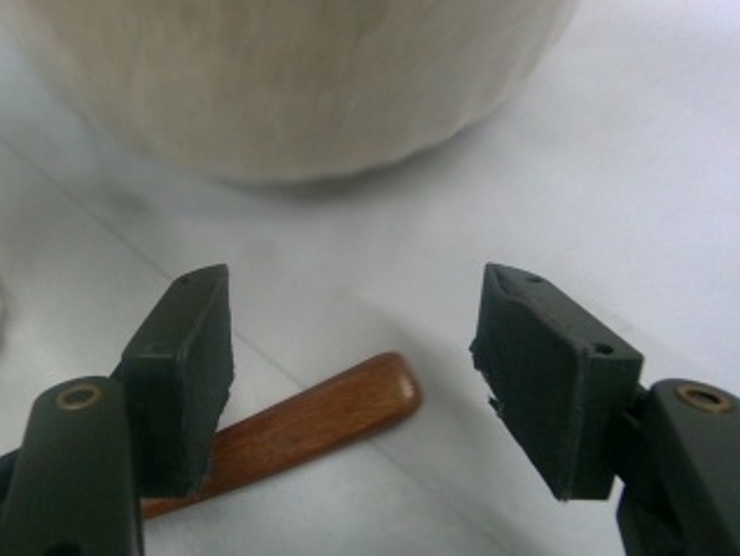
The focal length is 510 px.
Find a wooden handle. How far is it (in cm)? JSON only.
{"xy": [306, 421], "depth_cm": 11.4}
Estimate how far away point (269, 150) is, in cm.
11.9
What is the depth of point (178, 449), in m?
0.072
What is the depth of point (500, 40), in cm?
10.6
